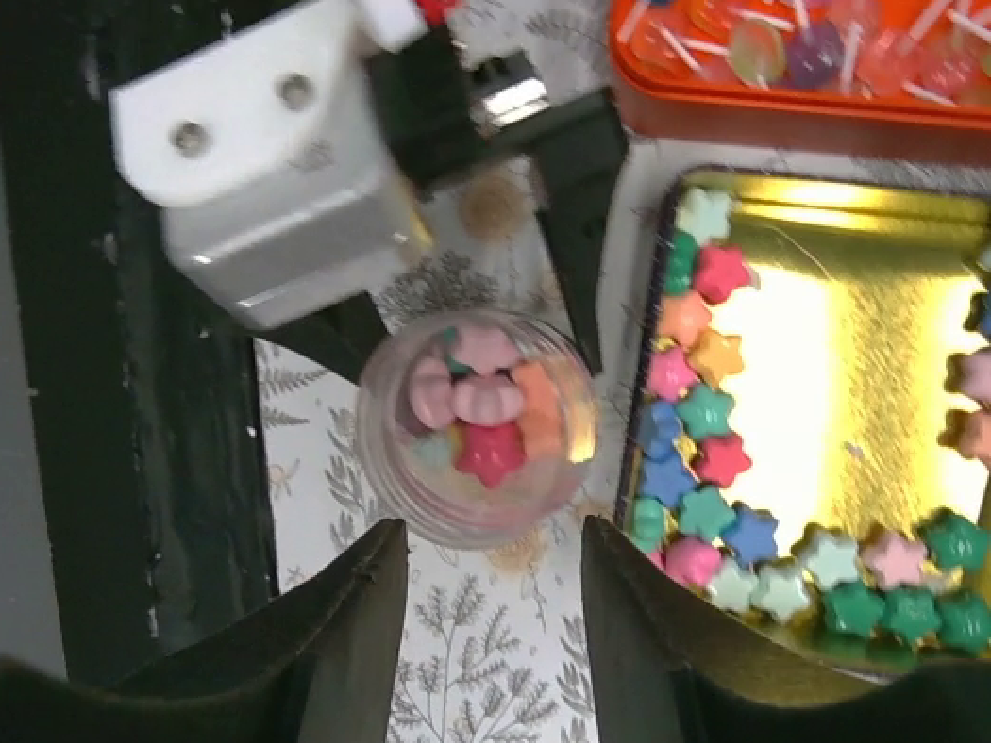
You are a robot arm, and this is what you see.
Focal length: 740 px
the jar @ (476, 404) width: 6.6 cm
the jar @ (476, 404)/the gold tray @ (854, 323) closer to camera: the jar
